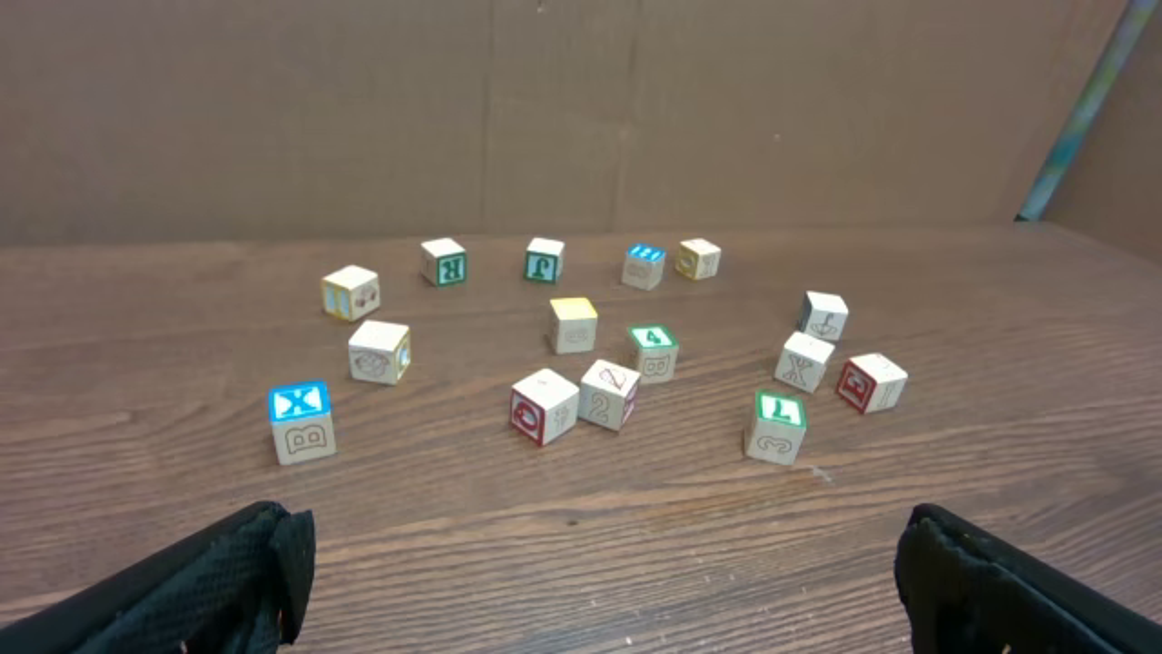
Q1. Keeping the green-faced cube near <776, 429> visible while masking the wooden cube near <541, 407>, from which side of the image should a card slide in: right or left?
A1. left

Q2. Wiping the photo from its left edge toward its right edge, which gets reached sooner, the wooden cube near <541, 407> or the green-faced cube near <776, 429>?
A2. the wooden cube

